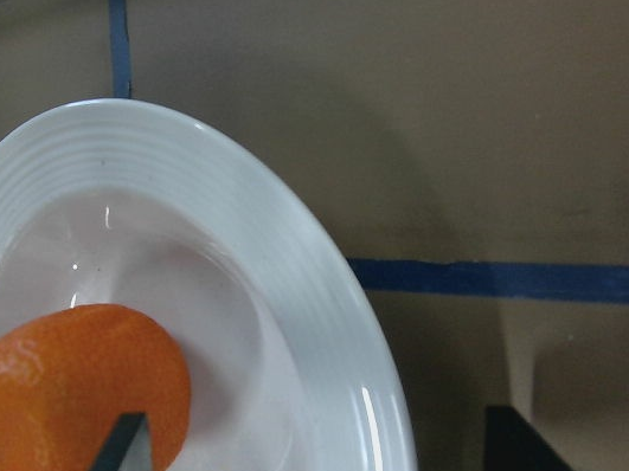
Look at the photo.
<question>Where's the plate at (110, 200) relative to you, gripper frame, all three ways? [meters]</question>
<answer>Left: 0.069 m / up: 0.062 m / forward: 0.041 m.</answer>
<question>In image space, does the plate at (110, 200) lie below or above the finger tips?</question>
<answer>Above.</answer>
